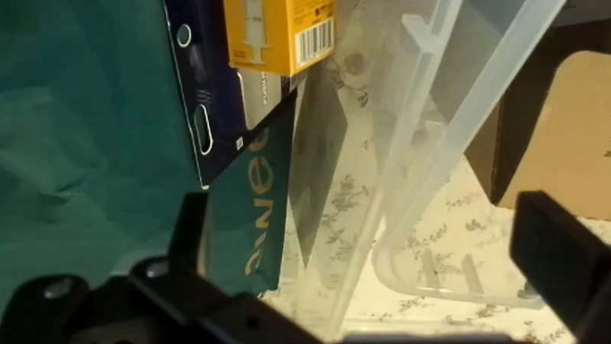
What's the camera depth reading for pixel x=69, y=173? 24.9 centimeters.
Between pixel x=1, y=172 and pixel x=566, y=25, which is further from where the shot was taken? Pixel x=566, y=25.
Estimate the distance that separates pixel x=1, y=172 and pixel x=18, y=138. 2.0 centimeters.
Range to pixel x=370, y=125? 31.9 centimeters.
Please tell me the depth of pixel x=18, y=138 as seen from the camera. 22.5 centimeters.
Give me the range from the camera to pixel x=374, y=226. 32.8 centimeters.
